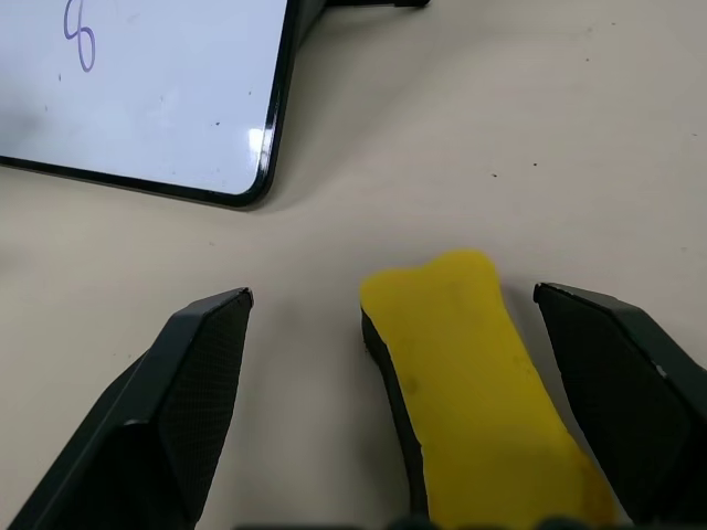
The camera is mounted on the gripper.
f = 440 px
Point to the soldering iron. soldering iron not visible
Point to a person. person not visible
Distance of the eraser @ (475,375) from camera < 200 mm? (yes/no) yes
